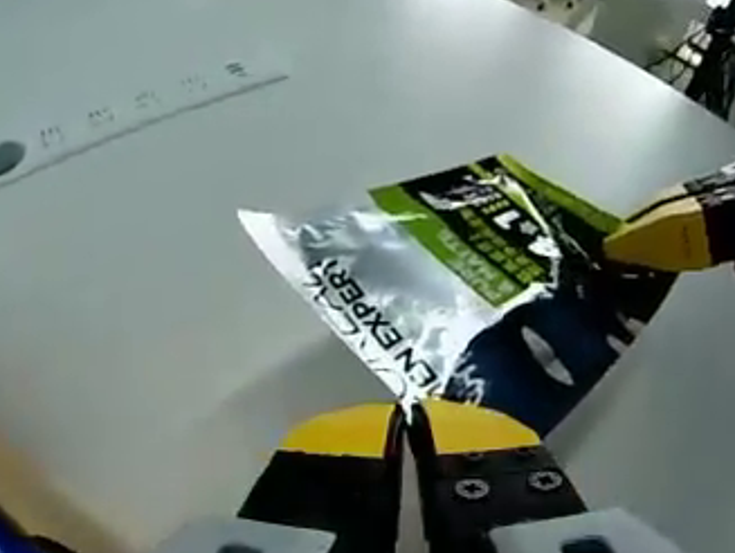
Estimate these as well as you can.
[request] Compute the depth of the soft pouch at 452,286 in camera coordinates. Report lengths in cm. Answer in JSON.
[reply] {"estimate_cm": 16.6}
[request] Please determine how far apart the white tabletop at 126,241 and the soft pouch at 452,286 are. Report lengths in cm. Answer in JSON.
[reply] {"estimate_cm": 18.4}
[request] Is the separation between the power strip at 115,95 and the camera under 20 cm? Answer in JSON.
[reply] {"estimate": false}
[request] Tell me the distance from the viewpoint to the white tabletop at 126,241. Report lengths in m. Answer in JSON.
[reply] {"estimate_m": 0.244}
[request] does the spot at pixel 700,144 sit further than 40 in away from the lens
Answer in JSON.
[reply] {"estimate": false}
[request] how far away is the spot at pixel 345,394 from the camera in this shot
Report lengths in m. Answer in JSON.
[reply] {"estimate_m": 0.210}
